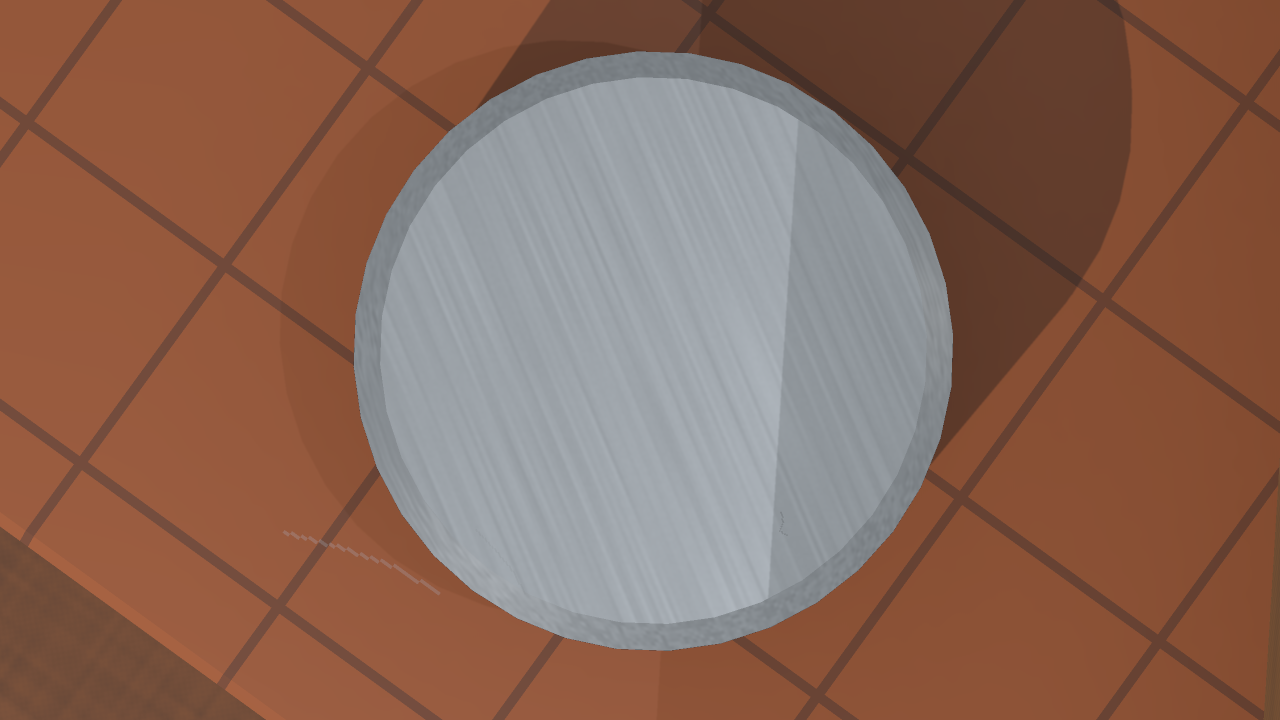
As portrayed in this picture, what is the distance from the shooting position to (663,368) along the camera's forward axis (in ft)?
1.773

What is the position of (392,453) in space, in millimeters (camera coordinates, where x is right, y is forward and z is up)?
(-35, 541, -13)

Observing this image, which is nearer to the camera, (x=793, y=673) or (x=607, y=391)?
(x=607, y=391)

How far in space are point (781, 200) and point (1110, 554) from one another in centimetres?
8.0

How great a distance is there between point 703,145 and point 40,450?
0.113 meters

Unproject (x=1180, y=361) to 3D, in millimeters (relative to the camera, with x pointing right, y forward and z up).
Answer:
(81, 575, 0)

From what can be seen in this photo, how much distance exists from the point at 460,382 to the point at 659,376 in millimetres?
28

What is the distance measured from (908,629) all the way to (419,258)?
9.6 cm

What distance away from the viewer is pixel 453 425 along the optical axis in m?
0.540

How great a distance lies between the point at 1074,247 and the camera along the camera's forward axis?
576mm

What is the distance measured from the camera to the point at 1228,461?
0.575m

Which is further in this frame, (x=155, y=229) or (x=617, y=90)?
(x=155, y=229)

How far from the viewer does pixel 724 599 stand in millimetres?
540

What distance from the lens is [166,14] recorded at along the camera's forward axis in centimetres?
57.6

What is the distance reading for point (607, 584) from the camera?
540mm

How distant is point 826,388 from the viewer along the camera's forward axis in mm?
540

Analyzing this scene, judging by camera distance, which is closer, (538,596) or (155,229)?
(538,596)
